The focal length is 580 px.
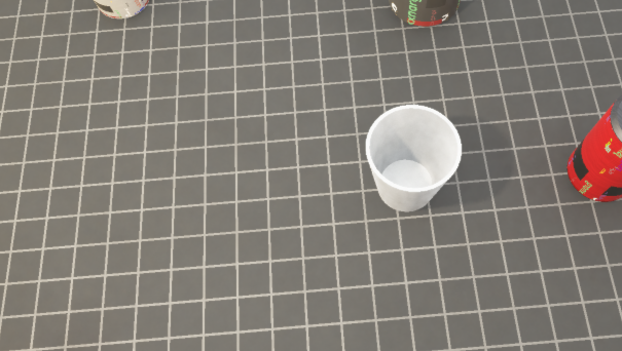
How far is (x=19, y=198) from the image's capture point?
0.631 metres

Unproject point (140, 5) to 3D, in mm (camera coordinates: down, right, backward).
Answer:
(-203, -203, -699)

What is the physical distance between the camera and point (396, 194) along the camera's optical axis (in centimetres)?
52.5

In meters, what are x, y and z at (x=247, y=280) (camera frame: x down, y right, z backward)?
(0.104, -0.062, -0.578)

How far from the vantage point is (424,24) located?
26.03 inches

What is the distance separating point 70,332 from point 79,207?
0.127 meters

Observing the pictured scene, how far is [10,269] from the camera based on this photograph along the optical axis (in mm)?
602

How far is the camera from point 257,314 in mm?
565

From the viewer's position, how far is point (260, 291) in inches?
22.55

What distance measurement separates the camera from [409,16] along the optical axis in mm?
657

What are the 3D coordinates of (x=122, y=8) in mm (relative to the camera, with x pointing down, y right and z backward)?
(-196, -220, -688)

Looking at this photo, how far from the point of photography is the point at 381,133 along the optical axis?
1.791ft

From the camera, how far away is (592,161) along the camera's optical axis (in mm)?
529
